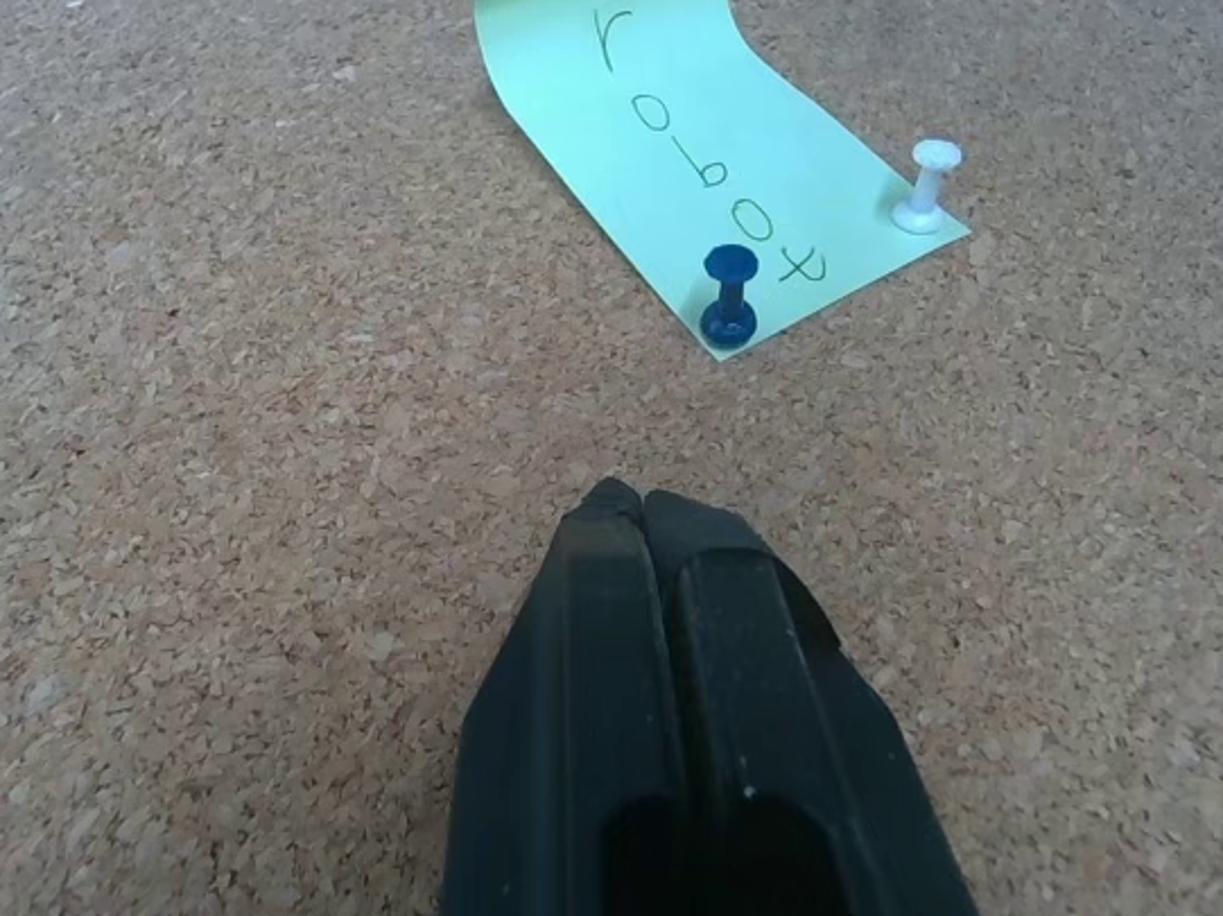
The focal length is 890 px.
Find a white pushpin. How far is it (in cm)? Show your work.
Pixel: (930, 184)
Endpoints: (913, 231), (941, 140)
Size in pixels = √((941 - 913)² + (231 - 140)²) = 95 px
Real size ≈ 1.4 cm
Distance from the camera = focal length × real size / size in pixels = 890 × 1.4 / 95 = 13.1 cm
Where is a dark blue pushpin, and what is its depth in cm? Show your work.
Pixel: (731, 297)
Endpoints: (727, 347), (730, 245)
Size in pixels = √((730 - 727)² + (347 - 245)²) = 102 px
Real size ≈ 1.4 cm
Distance from the camera = focal length × real size / size in pixels = 890 × 1.4 / 102 = 12.2 cm
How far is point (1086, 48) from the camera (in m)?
0.170
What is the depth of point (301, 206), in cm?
13.9
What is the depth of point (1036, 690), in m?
0.098
